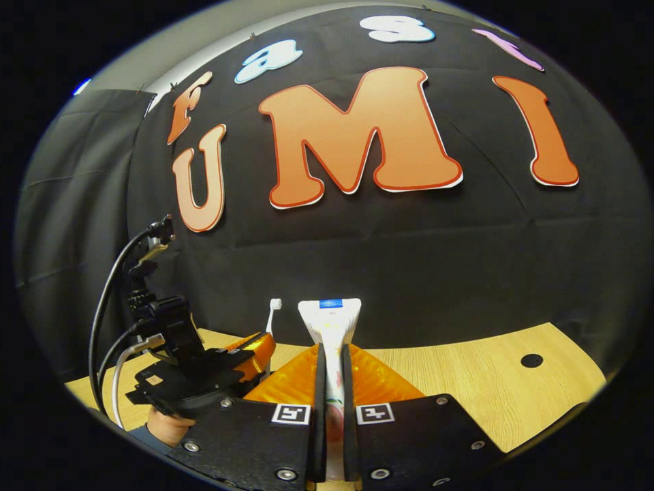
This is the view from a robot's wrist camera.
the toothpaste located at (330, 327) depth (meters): 0.139
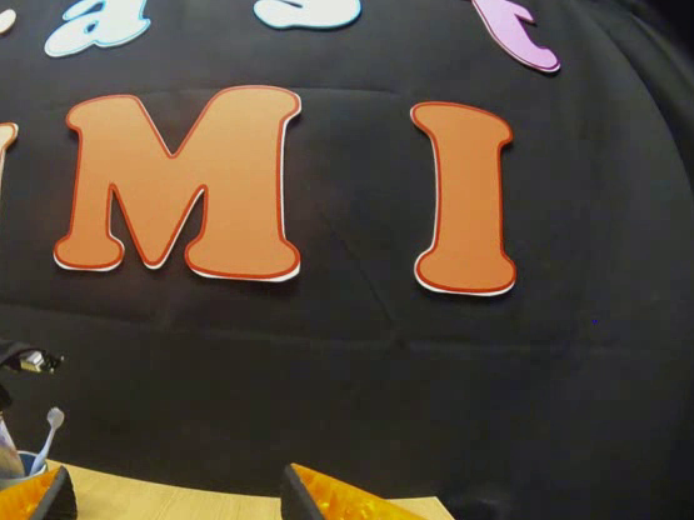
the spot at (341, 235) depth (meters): 0.495
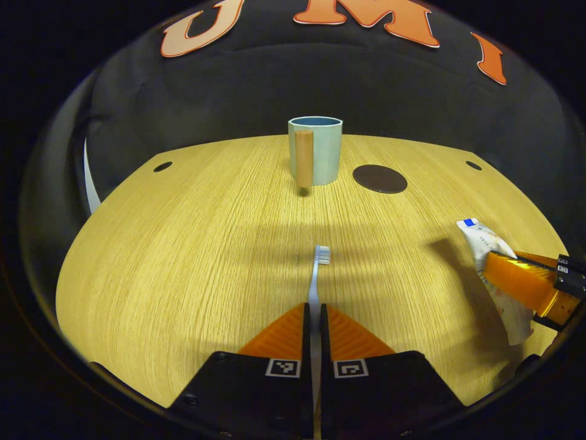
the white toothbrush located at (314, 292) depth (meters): 0.165
